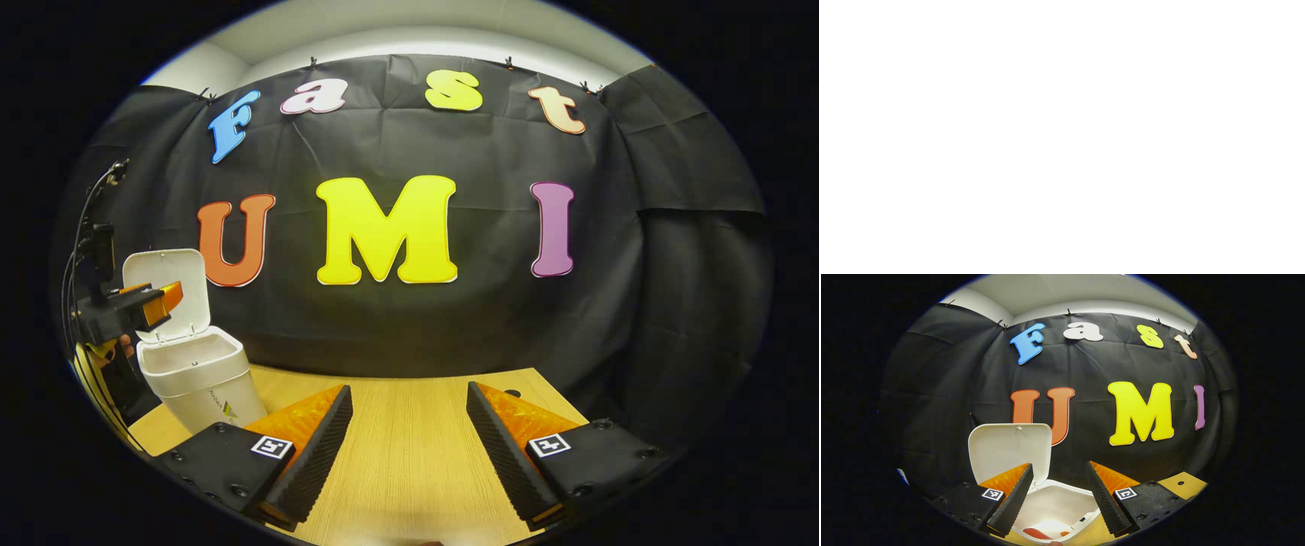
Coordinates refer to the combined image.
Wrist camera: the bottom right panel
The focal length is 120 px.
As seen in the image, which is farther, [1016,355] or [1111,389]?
[1016,355]

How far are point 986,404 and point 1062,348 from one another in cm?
53.2

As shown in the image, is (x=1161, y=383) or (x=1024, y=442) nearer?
(x=1024, y=442)

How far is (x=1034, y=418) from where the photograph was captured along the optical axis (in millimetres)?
529

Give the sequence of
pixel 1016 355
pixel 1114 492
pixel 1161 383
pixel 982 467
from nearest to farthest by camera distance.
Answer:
pixel 1114 492
pixel 982 467
pixel 1161 383
pixel 1016 355

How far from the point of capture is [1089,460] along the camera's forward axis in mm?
462

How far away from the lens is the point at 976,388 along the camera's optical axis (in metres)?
0.561

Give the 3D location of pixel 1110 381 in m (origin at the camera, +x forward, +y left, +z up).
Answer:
(0.487, -0.211, 0.151)

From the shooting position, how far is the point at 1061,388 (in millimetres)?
528

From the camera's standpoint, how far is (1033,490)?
0.234 meters

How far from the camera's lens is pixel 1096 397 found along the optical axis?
0.491 metres

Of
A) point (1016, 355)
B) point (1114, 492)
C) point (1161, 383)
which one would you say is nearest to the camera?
point (1114, 492)

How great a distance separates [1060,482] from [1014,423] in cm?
38.5

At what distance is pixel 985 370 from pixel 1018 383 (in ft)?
0.882

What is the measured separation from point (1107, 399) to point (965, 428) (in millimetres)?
729

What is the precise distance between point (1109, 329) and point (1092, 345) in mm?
215

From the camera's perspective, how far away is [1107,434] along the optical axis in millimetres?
458

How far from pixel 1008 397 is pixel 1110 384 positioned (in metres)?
0.496

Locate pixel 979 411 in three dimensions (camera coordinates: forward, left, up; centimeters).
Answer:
(54.3, 45.5, 0.5)

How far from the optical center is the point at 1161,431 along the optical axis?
1.325 feet

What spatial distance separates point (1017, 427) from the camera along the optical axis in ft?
0.663

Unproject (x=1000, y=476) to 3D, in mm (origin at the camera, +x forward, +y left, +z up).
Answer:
(97, 65, -76)

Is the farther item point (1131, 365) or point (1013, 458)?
point (1131, 365)
